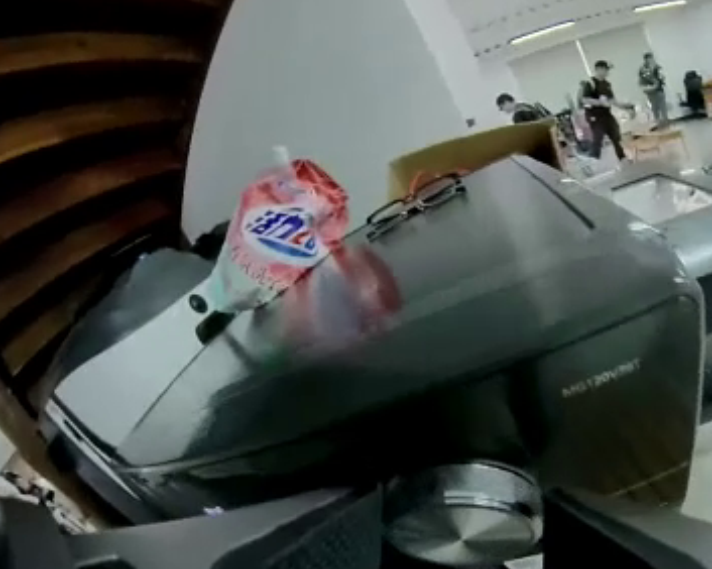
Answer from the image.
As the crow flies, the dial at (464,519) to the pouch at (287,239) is 18.4 in.
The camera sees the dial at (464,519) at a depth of 3.2 in.
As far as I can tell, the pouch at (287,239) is 19.7 in from the camera.
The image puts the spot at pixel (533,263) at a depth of 3.9 in.
